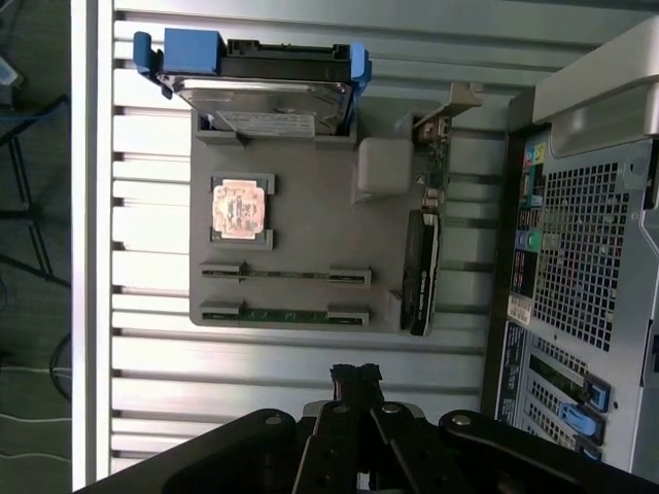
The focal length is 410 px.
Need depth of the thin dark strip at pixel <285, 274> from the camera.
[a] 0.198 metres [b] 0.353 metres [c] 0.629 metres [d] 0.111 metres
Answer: b
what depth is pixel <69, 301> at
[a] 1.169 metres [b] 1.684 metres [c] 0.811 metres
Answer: a
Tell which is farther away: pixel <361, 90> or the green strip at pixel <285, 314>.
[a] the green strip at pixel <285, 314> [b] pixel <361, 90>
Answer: a
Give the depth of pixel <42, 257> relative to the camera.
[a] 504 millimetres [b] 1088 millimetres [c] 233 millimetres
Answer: b
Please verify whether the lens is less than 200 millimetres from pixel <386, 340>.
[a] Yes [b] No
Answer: b
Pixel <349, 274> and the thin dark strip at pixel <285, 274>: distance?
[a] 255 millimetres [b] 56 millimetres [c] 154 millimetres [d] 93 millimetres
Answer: b
